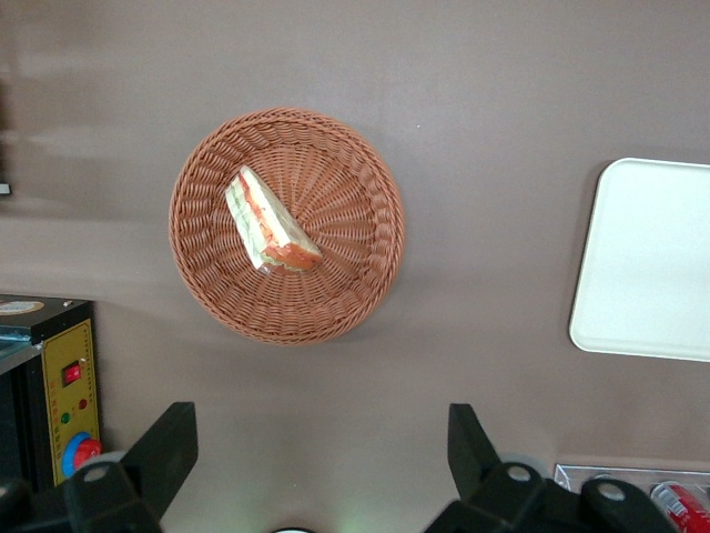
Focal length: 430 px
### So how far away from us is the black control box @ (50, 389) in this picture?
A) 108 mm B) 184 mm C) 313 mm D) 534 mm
D

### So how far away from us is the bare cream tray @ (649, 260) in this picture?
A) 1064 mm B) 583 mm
B

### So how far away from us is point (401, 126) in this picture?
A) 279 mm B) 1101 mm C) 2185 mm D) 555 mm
D

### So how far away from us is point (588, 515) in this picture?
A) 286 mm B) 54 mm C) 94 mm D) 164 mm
C

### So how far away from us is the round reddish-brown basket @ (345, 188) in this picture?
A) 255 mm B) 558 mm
B

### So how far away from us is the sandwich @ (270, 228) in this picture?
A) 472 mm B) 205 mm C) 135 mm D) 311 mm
A

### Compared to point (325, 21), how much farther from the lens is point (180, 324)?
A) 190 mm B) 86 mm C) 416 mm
B

